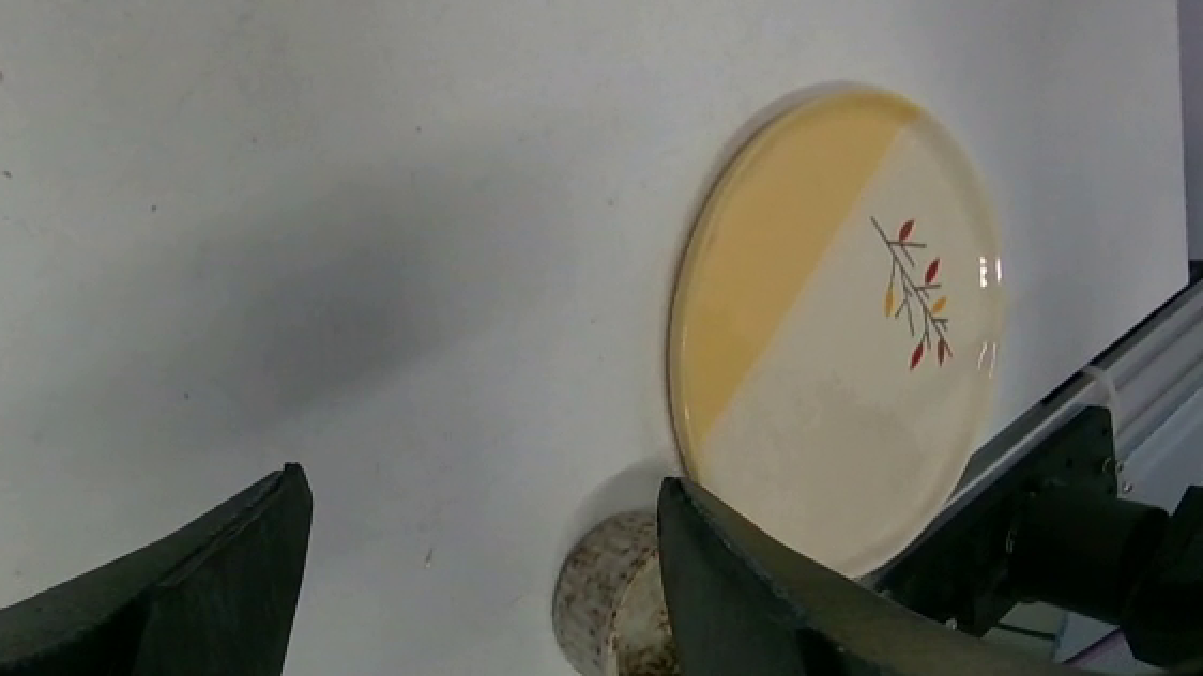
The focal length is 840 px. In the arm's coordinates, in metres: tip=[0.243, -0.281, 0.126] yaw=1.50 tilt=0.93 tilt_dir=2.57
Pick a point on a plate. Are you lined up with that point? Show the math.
Plate: pixel (840, 289)
Where the gripper would land, going straight down: (287, 416)
Offset right in the image ≈ 0.235 m
Offset up in the image ≈ 0.042 m
Image right, in the arm's axes = (cos(yaw), sin(yaw)) = (cos(1.50), sin(1.50)) = (0.071, 0.997)
Image up, in the arm's axes = (-sin(yaw), cos(yaw)) = (-0.997, 0.071)
Move = offset right × image right + offset up × image up = 0.235 × (0.071, 0.997) + 0.042 × (-0.997, 0.071) = (-0.025, 0.237) m
New position = tip + move = (0.243, -0.281) + (-0.025, 0.237) = (0.218, -0.044) m
Length of the move = √((-0.025)² + 0.237²) = 0.238 m
Lined up (within 0.02 m)? 0.238 ≥ 0.02, so no
